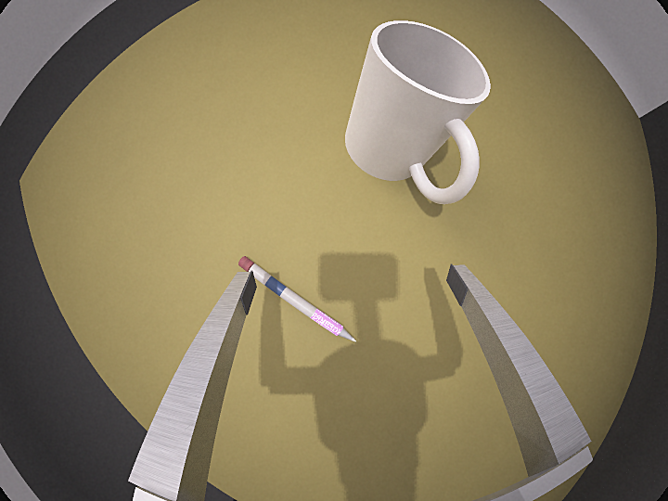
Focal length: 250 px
For this image, determine the depth of the point at (456,324). I need it in metres. Return JSON.
Answer: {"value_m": 0.179}
Which of the mug at (413,111) and the point at (74,304) is the camera farther from? Return JSON.
Answer: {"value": "point at (74,304)"}
What's the distance to the pen at (294,299) from the camera position in metres? Return JSON.
Answer: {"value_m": 0.162}
how far away is the point at (115,169) from the camera in this shot
I need it in metres. Return JSON.
Answer: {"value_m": 0.168}
What's the depth of the point at (100,230) in this frame in metres? Return JSON.
Answer: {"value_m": 0.159}
Tell me the distance from the viewpoint to the point at (83,253). I need it in metres. Return JSON.
Answer: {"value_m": 0.154}
I'm checking: the point at (332,250) further than 0.07 metres from the camera? Return JSON.
Answer: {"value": true}
Quick one: depth of the point at (317,140) in metres? Return JSON.
Answer: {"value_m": 0.189}
